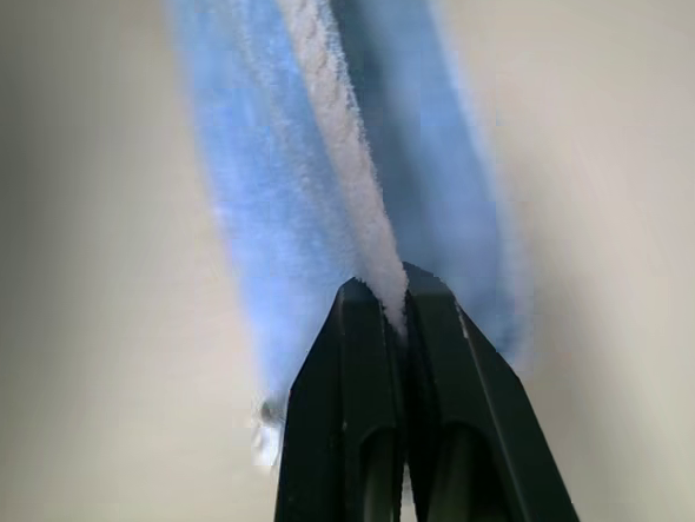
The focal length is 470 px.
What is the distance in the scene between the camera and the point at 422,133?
0.631 ft

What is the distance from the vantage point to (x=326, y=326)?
0.072 m

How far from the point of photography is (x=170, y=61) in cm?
17.9

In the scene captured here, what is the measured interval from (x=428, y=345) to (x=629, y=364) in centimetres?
16.5

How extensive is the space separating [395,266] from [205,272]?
0.101 meters

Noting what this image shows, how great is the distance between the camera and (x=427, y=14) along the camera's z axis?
0.705 ft

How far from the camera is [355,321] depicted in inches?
2.82

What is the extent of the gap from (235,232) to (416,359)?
103 millimetres

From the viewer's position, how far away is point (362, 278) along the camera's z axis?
79mm

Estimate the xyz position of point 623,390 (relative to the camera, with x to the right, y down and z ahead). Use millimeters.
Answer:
(111, 52, 188)

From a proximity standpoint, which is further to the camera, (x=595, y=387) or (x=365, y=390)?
(x=595, y=387)

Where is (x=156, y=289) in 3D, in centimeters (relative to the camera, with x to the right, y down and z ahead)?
(-6.6, 1.0, 15.9)

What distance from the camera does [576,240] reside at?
0.660 ft

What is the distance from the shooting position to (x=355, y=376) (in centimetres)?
6.4

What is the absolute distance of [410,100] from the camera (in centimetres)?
19.5

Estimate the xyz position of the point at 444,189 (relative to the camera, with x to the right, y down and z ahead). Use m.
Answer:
(0.039, -0.029, 0.188)

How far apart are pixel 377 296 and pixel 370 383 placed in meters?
0.017

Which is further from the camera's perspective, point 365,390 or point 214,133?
point 214,133

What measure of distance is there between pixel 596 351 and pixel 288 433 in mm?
169

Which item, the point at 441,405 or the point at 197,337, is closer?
the point at 441,405
